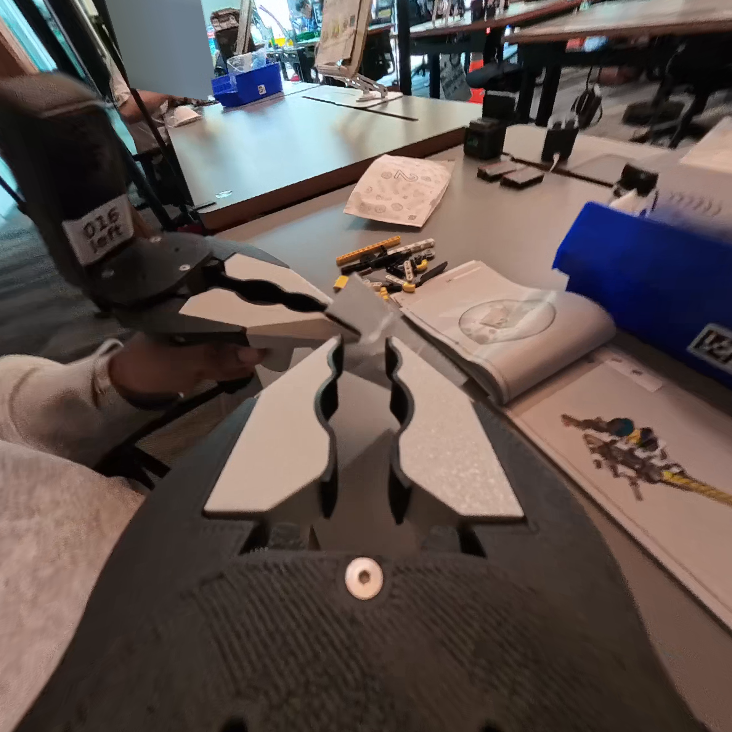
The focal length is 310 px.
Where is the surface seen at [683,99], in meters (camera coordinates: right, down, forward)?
(2.369, -1.993, 2.296)

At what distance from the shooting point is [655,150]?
531 mm

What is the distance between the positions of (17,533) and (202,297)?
144mm

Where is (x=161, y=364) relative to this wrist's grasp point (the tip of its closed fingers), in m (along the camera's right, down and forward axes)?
(-0.144, 0.013, 0.063)

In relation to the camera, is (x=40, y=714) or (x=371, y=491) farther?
(x=371, y=491)

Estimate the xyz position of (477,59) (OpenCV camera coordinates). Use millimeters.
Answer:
(1156, -3169, 3173)

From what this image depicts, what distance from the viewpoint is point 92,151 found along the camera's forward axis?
5.80 inches

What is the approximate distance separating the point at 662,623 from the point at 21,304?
3171 millimetres

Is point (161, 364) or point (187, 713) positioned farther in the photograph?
point (161, 364)

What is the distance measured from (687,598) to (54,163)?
0.382 metres

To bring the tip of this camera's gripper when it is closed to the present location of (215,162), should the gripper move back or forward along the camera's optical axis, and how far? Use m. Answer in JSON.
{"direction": "forward", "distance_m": 0.675}

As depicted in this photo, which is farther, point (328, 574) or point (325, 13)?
point (325, 13)

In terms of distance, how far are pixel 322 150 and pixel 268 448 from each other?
0.875 metres

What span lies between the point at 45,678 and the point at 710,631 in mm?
310

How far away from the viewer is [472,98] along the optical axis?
9.488 feet

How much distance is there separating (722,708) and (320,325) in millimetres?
267

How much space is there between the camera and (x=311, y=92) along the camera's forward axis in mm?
1410

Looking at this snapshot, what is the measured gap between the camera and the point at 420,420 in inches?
3.41

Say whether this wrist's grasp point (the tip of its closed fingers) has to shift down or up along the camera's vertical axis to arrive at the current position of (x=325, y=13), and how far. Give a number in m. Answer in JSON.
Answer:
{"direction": "up", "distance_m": 1.134}

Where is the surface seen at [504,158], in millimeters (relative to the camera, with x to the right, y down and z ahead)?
(278, -415, 613)

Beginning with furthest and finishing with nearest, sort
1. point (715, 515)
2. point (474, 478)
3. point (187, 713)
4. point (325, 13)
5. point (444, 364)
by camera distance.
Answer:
1. point (325, 13)
2. point (444, 364)
3. point (715, 515)
4. point (474, 478)
5. point (187, 713)

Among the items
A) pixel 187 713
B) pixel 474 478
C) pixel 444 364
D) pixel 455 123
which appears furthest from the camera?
pixel 455 123

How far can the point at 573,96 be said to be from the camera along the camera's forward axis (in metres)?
3.101

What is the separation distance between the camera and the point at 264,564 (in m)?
0.051

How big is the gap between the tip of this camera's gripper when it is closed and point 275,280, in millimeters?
80

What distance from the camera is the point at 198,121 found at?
1.355 m

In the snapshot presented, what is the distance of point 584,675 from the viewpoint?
1.59 inches
